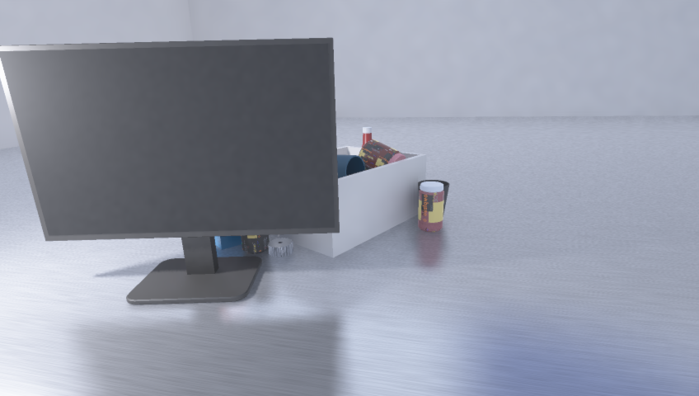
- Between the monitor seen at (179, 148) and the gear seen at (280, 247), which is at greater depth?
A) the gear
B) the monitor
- A) the gear
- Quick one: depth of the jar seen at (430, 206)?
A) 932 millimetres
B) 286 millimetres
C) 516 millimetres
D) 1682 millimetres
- A) 932 millimetres
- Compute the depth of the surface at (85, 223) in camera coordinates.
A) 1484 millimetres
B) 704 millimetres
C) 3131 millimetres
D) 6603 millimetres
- B) 704 millimetres
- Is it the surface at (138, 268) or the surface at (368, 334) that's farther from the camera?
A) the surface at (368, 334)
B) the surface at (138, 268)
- B) the surface at (138, 268)
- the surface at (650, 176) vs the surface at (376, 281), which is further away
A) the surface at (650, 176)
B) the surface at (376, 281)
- A) the surface at (650, 176)
